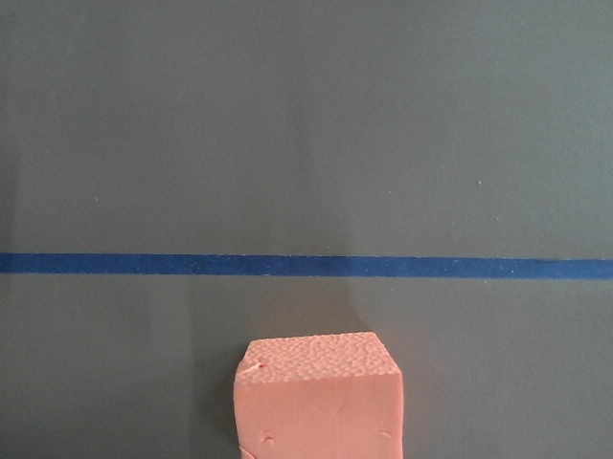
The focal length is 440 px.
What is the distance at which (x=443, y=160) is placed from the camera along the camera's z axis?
0.210 meters

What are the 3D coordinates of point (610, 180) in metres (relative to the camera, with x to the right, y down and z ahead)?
(0.145, -0.024, 0.211)

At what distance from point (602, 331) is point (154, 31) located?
0.256 m

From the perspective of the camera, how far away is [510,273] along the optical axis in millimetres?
211

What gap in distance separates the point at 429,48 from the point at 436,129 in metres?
0.038

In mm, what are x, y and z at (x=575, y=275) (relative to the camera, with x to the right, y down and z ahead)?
(128, 21, 211)

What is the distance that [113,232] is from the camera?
209 mm

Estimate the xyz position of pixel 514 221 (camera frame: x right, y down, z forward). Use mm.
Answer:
(99, -5, 210)

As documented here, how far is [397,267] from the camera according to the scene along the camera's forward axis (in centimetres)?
21.0

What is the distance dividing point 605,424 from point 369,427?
139 mm

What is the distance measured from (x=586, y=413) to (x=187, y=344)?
19.3 centimetres

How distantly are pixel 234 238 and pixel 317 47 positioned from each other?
0.321ft

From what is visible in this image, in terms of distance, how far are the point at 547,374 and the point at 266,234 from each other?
149 mm

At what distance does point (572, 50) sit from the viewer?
210 millimetres

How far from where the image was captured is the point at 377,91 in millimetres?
209

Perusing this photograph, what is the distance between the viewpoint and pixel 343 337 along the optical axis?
0.670ft

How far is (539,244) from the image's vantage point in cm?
21.1

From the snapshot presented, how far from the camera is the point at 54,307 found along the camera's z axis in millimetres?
208
